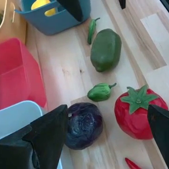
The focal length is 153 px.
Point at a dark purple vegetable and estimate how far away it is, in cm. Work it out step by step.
Position in the image: (83, 124)
Endpoints: (82, 149), (87, 102)
Size in pixels = √((87 - 82)² + (149 - 102)²) = 47 px
Actual size ≈ 6.3 cm
Depth = focal length × actual size / size in pixels = 153 × 6.3 / 47 = 20.5 cm
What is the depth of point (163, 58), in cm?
26.0
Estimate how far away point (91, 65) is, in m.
0.285
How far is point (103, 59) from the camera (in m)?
0.241
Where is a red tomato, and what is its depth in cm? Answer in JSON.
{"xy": [137, 112], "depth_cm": 17.9}
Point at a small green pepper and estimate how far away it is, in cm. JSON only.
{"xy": [101, 91], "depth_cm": 24.2}
